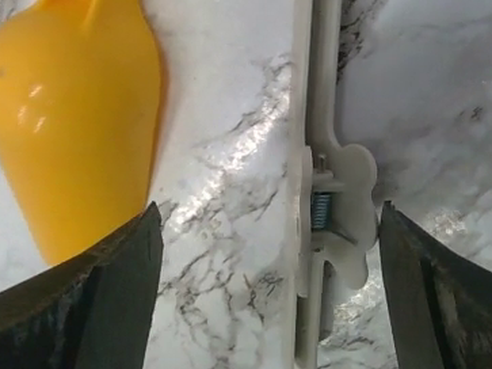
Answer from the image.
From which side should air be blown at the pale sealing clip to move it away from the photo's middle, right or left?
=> left
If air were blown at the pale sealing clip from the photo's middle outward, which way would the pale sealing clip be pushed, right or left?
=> right
